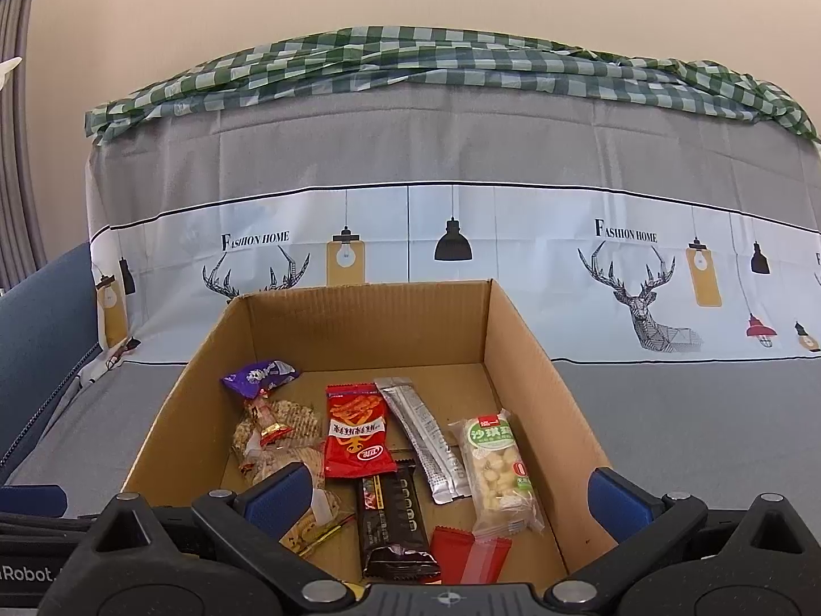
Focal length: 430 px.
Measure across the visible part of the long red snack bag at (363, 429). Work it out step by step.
True span ~ 5.3 cm
Endpoints: (328, 432), (385, 428)
Span in the image = sqrt((385 - 328)**2 + (432 - 428)**2) = 57 px
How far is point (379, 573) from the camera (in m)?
0.255
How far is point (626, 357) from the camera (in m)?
0.580
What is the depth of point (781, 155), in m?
0.665
